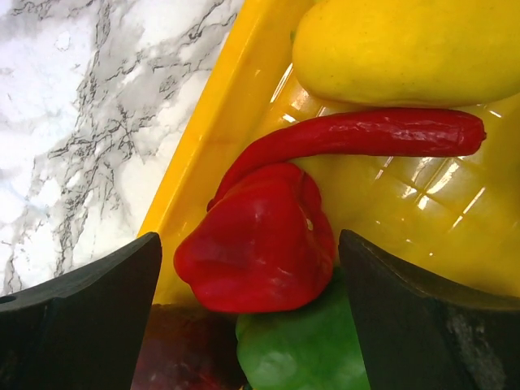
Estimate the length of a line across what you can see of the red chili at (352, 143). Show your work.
True size: about 13.2 cm
Endpoints: (230, 166), (480, 119)
Size in the image = sqrt((480 - 230)^2 + (166 - 119)^2) = 254 px
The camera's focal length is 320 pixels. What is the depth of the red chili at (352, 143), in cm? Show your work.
Distance = focal length * true size / size in the image = 320 * 13.2 / 254 = 16.6 cm
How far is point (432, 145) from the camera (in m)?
0.153
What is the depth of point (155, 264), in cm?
14.0
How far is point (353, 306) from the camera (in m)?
0.128
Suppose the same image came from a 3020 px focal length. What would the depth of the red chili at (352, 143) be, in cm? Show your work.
Distance = focal length * true size / size in the image = 3020 * 13.2 / 254 = 156.9 cm
